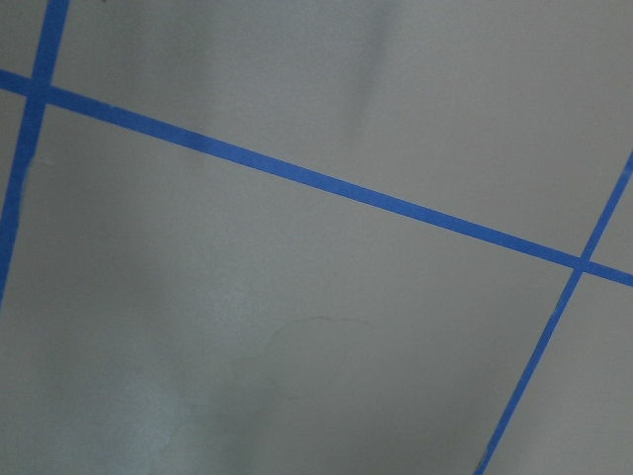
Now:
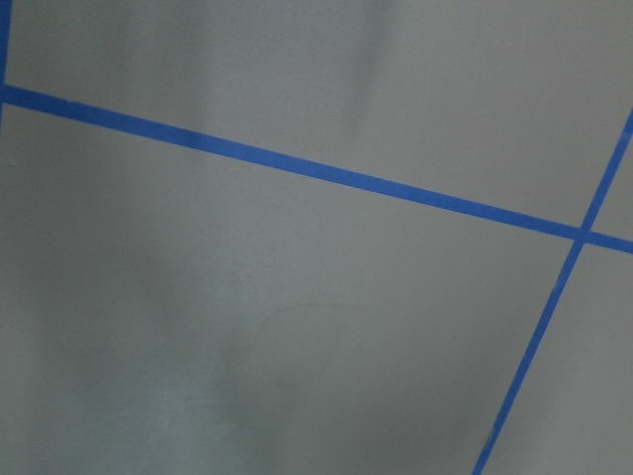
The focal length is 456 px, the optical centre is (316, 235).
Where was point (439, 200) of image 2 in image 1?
[451, 223]
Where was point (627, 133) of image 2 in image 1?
[628, 170]
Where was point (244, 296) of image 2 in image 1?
[258, 306]
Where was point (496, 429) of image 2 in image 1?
[490, 451]
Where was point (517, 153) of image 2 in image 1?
[526, 183]
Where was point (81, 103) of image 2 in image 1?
[118, 107]
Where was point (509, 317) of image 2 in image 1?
[510, 340]
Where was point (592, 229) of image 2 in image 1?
[591, 259]
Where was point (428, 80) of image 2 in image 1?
[449, 108]
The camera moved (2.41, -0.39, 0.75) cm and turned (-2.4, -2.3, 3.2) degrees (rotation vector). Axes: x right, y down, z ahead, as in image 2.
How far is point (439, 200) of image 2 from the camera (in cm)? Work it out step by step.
Same point in image 1: (451, 223)
Lens distortion: small
Corrected for the turn = (451, 223) rotated by (2.4, 2.3, -3.2) degrees = (470, 195)
Disparity in x = 470 - 439 = 31 px
Pixels from centre = 470 - 316 = 154 px
Depth = (focal length · move right - pixels from centre · move ahead) / disparity = (456 · 2.41 - 154 · 0.75) / 31 = (1098.96 - 115.5) / 31 = 983.46 / 31 = 31.7 cm
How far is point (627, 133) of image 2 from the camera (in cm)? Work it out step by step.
Same point in image 1: (628, 170)
Lens distortion: small
Corrected for the turn = (628, 170) rotated by (2.4, 2.3, -3.2) degrees = (653, 130)
Disparity in x = 653 - 627 = 26 px
Pixels from centre = 653 - 316 = 337 px
Depth = (focal length · move right - pixels from centre · move ahead) / disparity = (456 · 2.41 - 337 · 0.75) / 26 = (1098.96 - 252.75) / 26 = 846.21 / 26 = 32.5 cm
